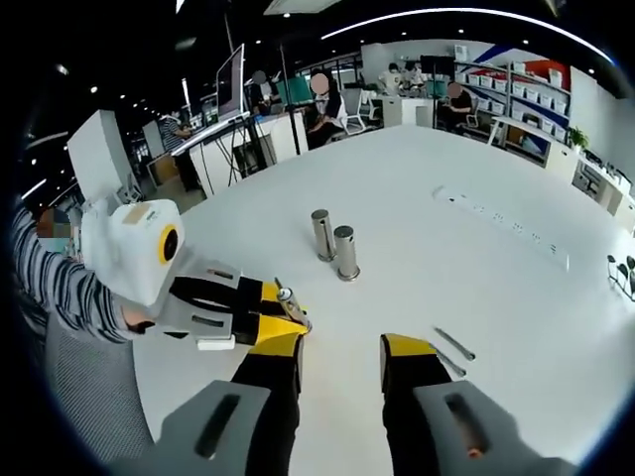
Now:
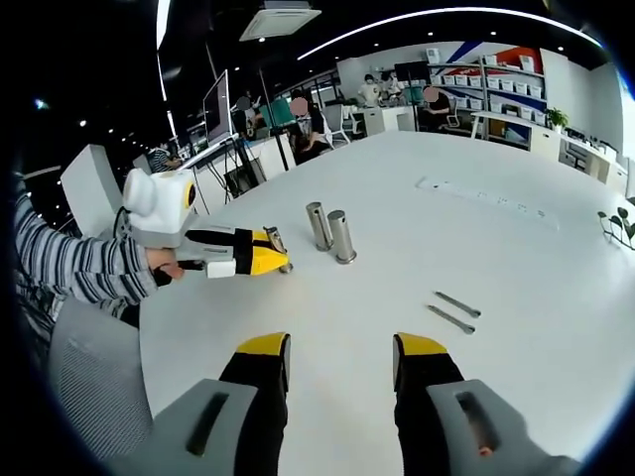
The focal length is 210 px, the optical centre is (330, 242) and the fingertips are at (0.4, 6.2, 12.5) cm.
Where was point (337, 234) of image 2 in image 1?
[342, 250]
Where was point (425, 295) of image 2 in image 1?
[424, 328]
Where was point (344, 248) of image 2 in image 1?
[348, 264]
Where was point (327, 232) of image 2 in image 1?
[331, 242]
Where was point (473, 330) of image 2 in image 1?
[465, 373]
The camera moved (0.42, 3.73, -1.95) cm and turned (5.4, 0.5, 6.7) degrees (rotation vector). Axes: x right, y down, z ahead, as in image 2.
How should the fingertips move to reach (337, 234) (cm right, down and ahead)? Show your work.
Same point in image 1: (342, 250)
Lens distortion: small
Without the rotation = (342, 250) rotated by (-5.4, -0.5, -6.7) degrees = (342, 269)
Parallax in y = 269 - 234 = 35 px
Pixels from centre = 269 - 242 = 27 px
Depth = (focal length * move down - pixels from centre * move ahead) / parallax = (210 * 3.73 - 27 * (-1.95)) / 35 = (783.3 - (-52.65)) / 35 = 835.95 / 35 = 23.9 cm
Right of the camera = (x - centre x) * depth / focal length = (337 - 330) * 23.9 / 210 = 0.8 cm
Down from the camera = (y - centre y) * depth / focal length = (234 - 242) * 23.9 / 210 = -0.9 cm
Offset = (right, down, depth) - fingertips = (0.8, -0.9, 23.9) - (0.4, 6.2, 12.5) = (0.4, -7.1, 11.4) cm
If I closed now, would that point be between the fingertips? no
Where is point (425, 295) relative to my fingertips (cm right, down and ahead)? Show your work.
Same point in image 1: (424, 328)
Lens distortion: too large to triangulate
Depth ~ 19.2 cm
Right of the camera ~ 9.5 cm
Down from the camera ~ 5.3 cm
Offset = (right, down, depth) - fingertips = (9.5, 5.3, 19.2) - (0.4, 6.2, 12.5) = (9.1, -0.9, 6.7) cm
If I closed now, would that point be between the fingertips? no
